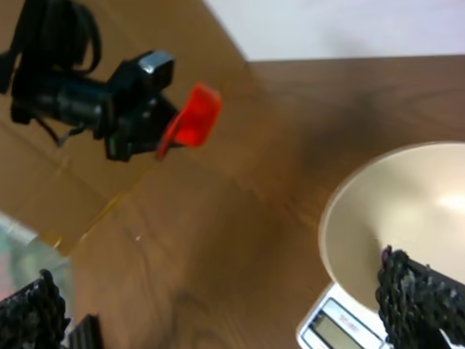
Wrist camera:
1. Lining up with the white scale at (341, 331) — what's the left/right and up/down move for the gripper? Report lengths in mm.
right by 131 and down by 203
2. Determine the axial distance between the fingertips and the white scale at (341, 331). Report lengths in mm. Leave out the unit.
156
